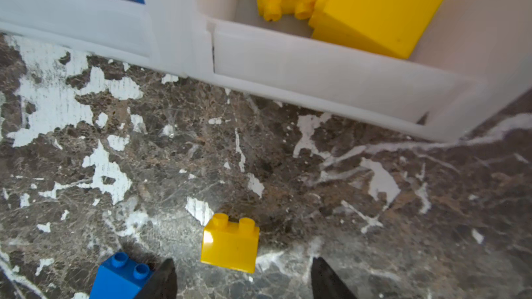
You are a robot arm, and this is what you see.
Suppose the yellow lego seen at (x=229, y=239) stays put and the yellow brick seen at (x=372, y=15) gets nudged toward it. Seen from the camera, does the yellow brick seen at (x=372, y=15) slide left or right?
left
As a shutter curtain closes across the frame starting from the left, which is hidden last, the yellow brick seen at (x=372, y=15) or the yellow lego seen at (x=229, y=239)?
the yellow brick
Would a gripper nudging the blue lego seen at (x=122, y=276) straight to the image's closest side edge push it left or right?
left
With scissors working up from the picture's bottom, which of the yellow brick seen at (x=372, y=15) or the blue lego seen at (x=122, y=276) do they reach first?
the blue lego
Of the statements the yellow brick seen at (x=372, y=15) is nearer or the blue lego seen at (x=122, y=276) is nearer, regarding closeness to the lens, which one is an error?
the blue lego is nearer
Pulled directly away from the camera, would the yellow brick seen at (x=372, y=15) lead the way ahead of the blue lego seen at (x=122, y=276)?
no
